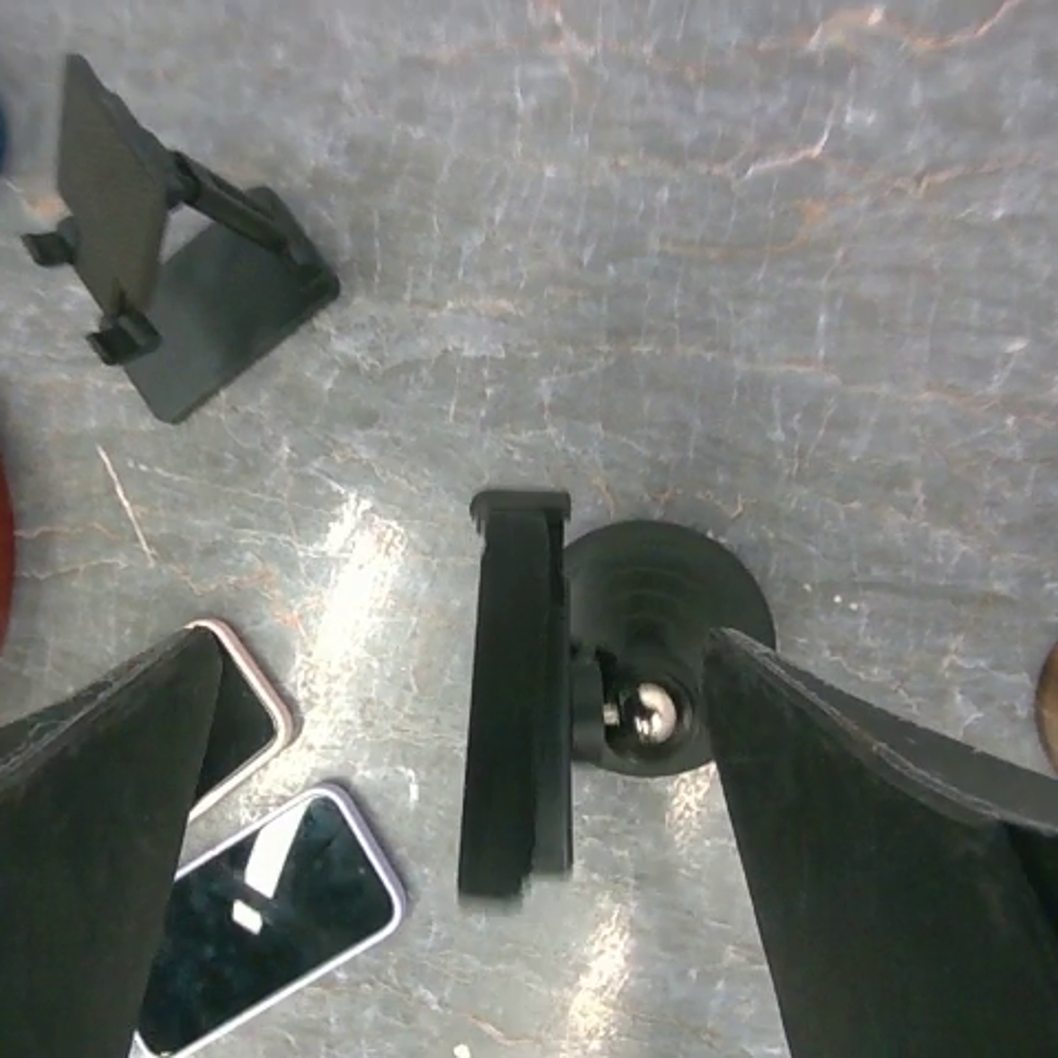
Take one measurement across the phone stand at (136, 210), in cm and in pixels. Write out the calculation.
Physical size ≈ 13.6 cm
Edges: (61, 115), (255, 361)
Size in pixels = sqrt((255 - 61)^2 + (361 - 115)^2) = 313 px
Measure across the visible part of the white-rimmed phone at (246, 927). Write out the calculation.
Physical size ≈ 7.3 cm
Edges: (205, 859), (287, 995)
Size in pixels = sqrt((287 - 205)^2 + (995 - 859)^2) = 159 px
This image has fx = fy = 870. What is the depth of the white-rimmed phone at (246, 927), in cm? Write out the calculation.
Distance = focal length * physical size / size in pixels = 870 * 7.3 / 159 = 39.9 cm
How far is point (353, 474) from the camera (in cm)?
41.6
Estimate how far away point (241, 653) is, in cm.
41.2
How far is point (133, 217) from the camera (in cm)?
30.8
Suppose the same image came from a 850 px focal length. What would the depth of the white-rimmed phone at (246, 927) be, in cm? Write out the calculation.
Distance = focal length * physical size / size in pixels = 850 * 7.3 / 159 = 39.0 cm
